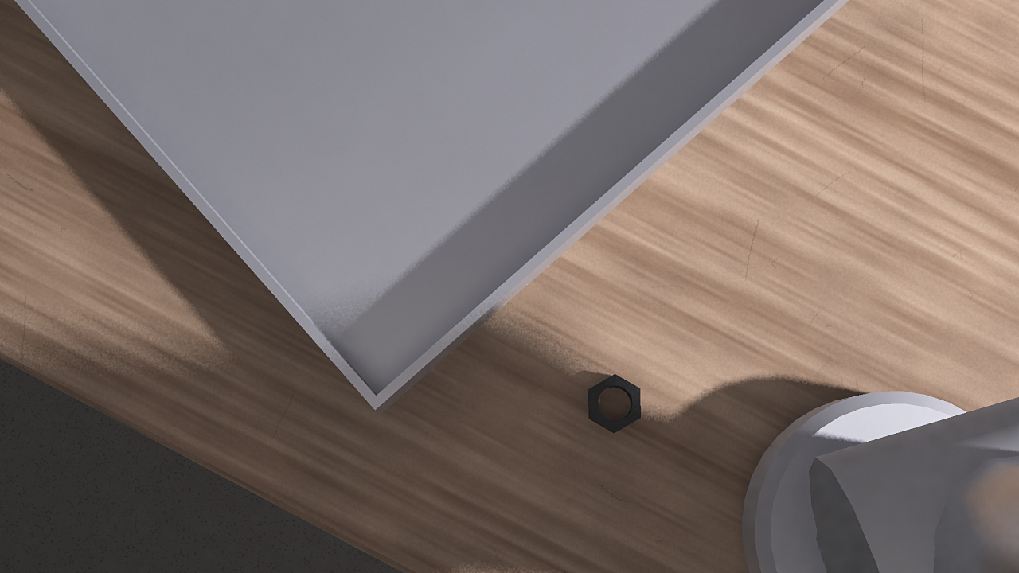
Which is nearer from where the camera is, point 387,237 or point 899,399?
point 899,399

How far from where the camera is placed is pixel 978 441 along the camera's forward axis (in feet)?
1.242

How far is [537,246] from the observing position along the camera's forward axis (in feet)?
1.741

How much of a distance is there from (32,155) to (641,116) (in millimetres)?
199

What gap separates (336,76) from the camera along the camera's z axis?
0.537 meters

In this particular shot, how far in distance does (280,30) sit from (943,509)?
27.7 cm

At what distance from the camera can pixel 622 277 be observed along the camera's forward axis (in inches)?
20.97

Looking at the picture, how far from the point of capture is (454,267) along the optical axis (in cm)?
53.0

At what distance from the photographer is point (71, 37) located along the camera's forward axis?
53.8 cm

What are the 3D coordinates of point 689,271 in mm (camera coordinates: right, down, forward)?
(58, -5, 533)

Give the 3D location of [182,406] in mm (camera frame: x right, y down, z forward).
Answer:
(-105, 38, 527)

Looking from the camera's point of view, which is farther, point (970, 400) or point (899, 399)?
point (970, 400)

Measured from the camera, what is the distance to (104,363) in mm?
529

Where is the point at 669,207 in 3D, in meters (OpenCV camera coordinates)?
(0.052, -0.026, 0.535)

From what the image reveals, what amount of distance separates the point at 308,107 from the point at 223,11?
43 mm

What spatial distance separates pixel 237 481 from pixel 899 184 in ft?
0.769

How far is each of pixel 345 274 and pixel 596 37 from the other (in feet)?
0.369

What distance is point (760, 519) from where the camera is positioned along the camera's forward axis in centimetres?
49.2

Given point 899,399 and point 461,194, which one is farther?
point 461,194

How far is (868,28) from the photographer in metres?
0.543

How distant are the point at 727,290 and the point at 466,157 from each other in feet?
0.311
